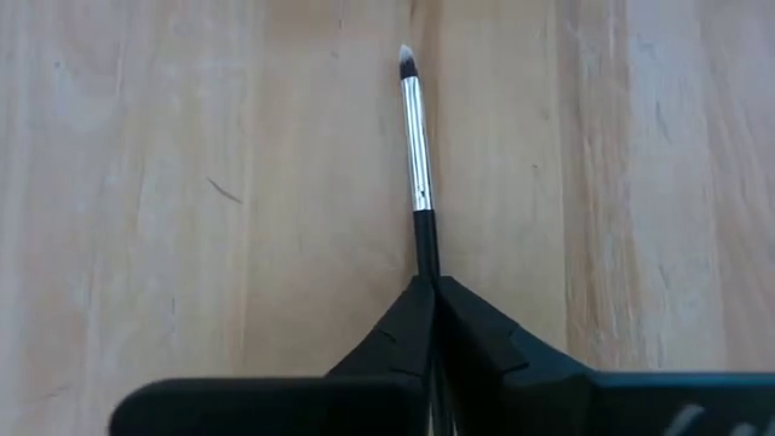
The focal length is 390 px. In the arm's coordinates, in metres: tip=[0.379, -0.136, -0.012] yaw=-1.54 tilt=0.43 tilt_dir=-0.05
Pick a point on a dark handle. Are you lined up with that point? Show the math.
Dark handle: at (424, 247)
Where the gripper would land: (426, 292)
Error right in the picture ≈ -0.002 m
Error up in the picture ≈ 0.012 m
Picture right, in the arm's axes = (cos(yaw), sin(yaw)) = (cos(-1.54), sin(-1.54)) = (0.031, -1.000)
Picture up, in the arm's axes = (-sin(yaw), cos(yaw)) = (1.000, 0.031)
Move = error right × picture right + error up × picture up = -0.002 × (0.031, -1.000) + 0.012 × (1.000, 0.031) = (0.012, 0.002) m
Goal = tip + move = (0.379, -0.136) + (0.012, 0.002) = (0.391, -0.134) m
Length of the move = √(0.012² + 0.002²) = 0.012 m
Lined up (within 0.02 m)? 0.012 < 0.02, so yes
